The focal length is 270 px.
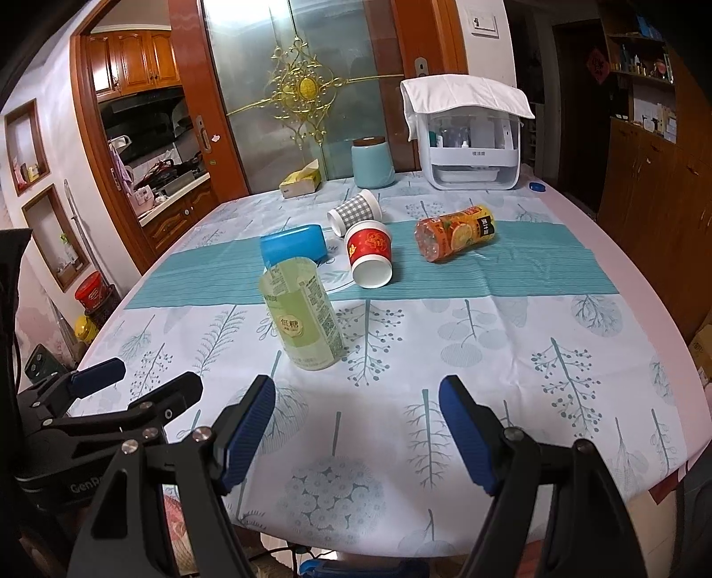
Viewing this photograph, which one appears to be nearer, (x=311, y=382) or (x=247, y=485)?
(x=247, y=485)

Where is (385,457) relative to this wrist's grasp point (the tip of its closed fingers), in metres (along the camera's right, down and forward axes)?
(0.023, 0.092, 0.076)

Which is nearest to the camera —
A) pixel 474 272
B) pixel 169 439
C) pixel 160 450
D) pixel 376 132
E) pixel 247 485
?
pixel 160 450

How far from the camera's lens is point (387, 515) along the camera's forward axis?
16.7 centimetres

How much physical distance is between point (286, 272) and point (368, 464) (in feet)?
0.60

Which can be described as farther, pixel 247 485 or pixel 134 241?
pixel 134 241

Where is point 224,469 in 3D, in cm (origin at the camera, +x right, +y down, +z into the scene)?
(-4.0, 5.0, 6.5)

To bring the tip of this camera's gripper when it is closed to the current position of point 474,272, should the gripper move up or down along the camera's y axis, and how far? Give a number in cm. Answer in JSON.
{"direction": "up", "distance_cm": 8.5}

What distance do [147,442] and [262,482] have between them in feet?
0.55

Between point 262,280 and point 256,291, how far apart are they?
0.19 meters

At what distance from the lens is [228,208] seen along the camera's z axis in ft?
2.66

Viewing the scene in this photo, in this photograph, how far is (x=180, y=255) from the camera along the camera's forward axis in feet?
1.98

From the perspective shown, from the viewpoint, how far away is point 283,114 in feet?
2.30

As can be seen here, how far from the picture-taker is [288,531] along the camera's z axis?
0.529ft

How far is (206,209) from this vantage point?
1.69 meters

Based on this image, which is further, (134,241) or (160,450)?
(134,241)

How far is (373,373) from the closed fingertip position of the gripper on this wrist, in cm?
14.6

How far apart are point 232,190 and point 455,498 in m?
1.07

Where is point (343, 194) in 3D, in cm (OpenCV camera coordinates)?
(-3.6, -29.6, 68.0)

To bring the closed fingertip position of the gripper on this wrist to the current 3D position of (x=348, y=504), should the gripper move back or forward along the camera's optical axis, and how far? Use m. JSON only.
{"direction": "forward", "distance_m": 0.048}

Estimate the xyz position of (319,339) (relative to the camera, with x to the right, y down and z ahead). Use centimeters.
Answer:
(-3.6, 3.2, 25.9)

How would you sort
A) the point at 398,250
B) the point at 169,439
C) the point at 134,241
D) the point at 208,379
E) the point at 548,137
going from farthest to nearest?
the point at 548,137, the point at 134,241, the point at 398,250, the point at 208,379, the point at 169,439

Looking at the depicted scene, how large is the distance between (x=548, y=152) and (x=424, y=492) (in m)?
3.63

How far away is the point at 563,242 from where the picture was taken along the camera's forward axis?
1.278 feet

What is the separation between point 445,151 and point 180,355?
655 millimetres

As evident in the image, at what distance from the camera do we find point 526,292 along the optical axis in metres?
0.32

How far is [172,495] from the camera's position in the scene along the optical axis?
182mm
